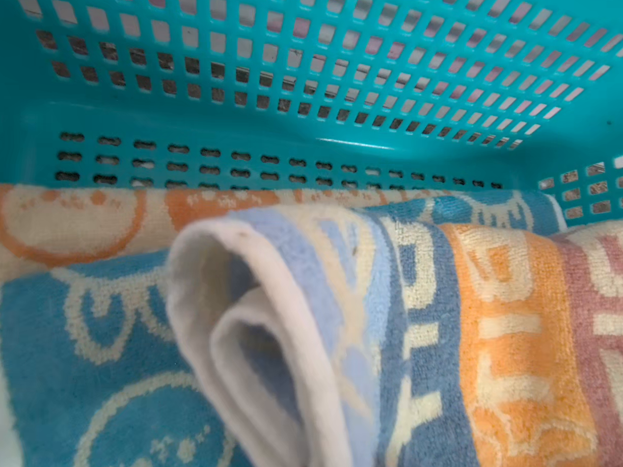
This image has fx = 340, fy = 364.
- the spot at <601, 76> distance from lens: 16.5cm
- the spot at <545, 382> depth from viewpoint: 14.1cm
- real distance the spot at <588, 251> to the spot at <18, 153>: 25.1cm
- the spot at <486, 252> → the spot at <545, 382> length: 5.8cm
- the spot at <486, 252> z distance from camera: 14.7cm
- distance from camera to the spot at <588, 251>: 14.4cm
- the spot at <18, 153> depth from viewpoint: 15.5cm
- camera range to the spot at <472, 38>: 15.0cm
